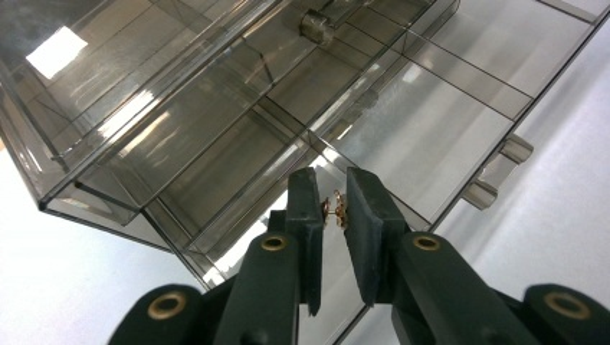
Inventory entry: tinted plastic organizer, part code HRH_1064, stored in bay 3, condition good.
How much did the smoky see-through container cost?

Can't tell from the photo

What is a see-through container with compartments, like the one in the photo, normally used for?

Storing and sorting small items

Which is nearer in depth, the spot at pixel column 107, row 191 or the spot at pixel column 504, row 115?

The spot at pixel column 107, row 191

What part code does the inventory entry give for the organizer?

HRH_1064

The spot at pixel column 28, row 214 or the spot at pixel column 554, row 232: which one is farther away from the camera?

The spot at pixel column 28, row 214

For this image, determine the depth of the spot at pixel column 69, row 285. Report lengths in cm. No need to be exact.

19 centimetres

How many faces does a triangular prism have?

Five faces

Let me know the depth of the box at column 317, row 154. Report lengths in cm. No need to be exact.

19 centimetres

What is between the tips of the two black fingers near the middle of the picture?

It is a small, shiny, copper-coloured piece that looks like metal.

